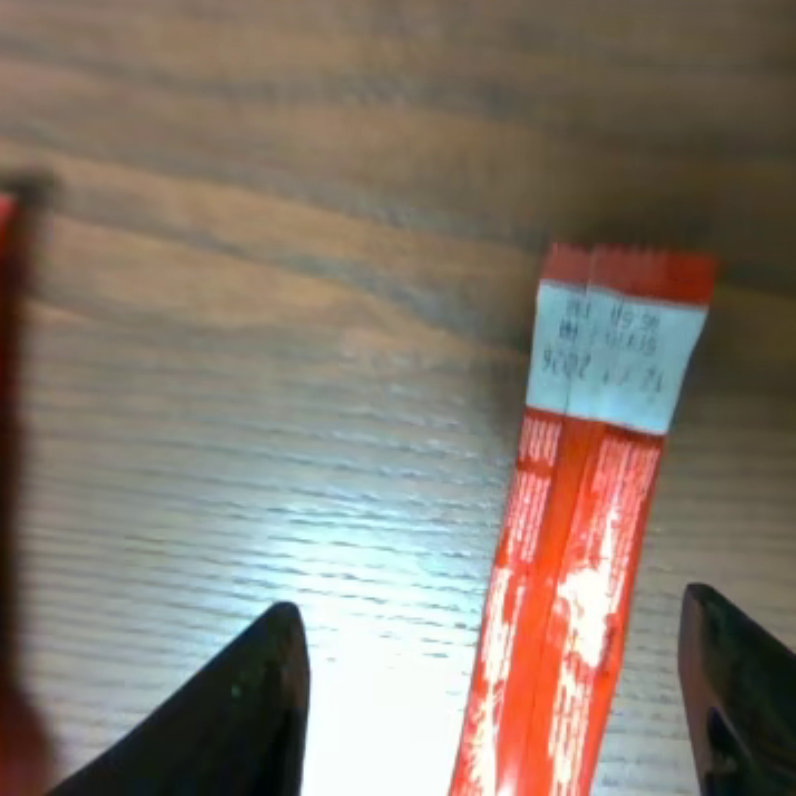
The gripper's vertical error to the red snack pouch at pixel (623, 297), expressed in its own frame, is 3 centimeters up.
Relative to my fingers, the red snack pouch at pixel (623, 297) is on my right.
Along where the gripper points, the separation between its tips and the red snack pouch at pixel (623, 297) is 6 centimeters.
